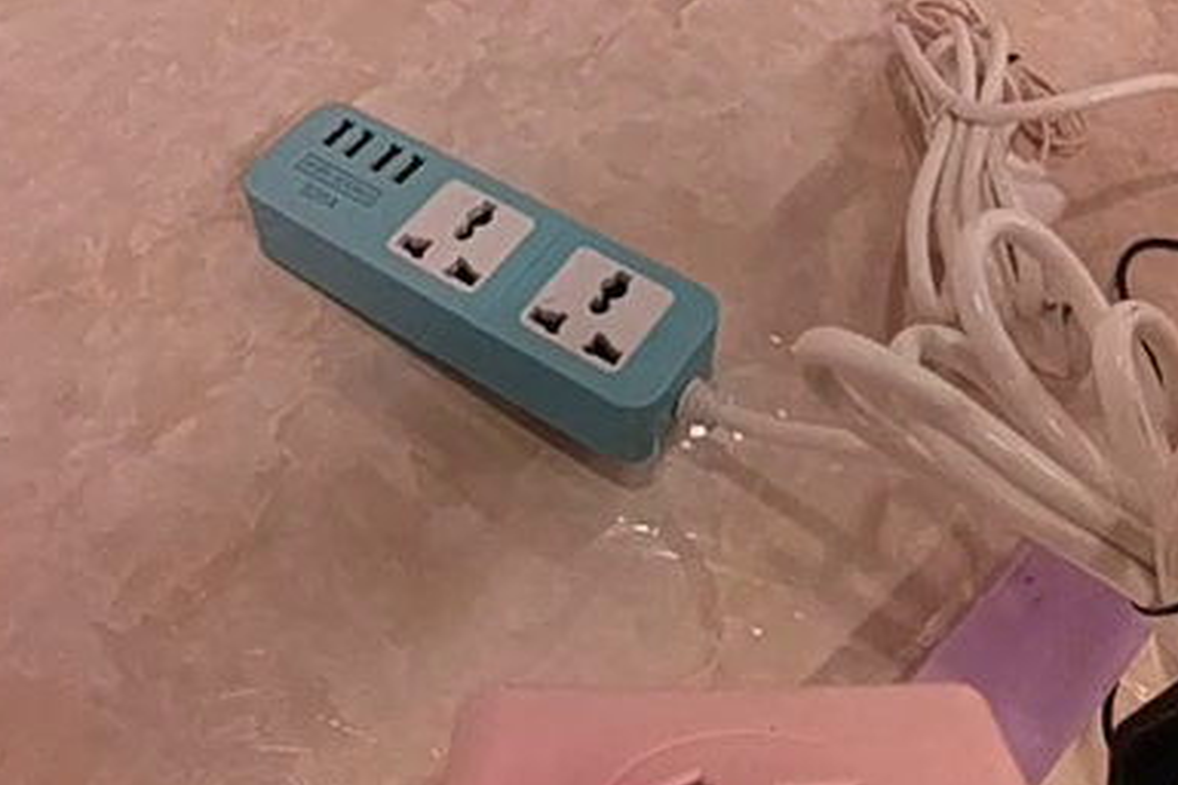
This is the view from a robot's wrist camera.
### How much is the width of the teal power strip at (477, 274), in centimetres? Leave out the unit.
5.6

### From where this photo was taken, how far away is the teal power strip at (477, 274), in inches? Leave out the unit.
12.2

